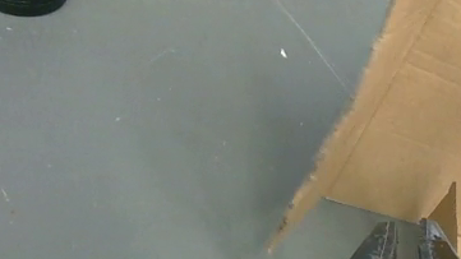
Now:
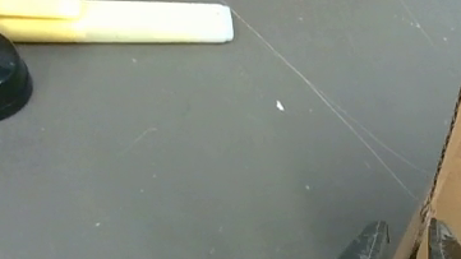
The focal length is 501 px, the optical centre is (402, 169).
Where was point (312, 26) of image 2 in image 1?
out of view
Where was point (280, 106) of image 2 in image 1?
[283, 53]
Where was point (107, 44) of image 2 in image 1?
out of view
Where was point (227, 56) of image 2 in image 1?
[241, 4]
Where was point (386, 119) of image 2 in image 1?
hidden
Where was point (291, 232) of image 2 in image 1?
[284, 157]
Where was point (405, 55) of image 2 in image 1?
hidden
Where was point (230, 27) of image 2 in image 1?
out of view
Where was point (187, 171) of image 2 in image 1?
[199, 90]
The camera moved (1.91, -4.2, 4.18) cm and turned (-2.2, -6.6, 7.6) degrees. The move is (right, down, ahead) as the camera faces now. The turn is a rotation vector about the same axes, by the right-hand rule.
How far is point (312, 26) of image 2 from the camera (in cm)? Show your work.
Match in image 1: out of view, so can't triangulate
Estimated depth ≈ 31.3 cm
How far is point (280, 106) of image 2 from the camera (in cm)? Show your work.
Match in image 1: (283, 53)
Lens distortion: small
With the camera's turn undone = (283, 53) rotated by (2.2, 6.6, -7.6) degrees = (326, 48)
Disparity in y = 48 − 106 = -58 px
Pixels from centre = 48 − 169 = -121 px
Depth = (focal length × move down − pixels from centre × move ahead) ÷ disparity = (501 × (-4.2) − (-121) × 4.18) ÷ (-58) = (-2104.2 − (-505.78)) ÷ (-58) = -1598.42 ÷ (-58) = 27.6 cm
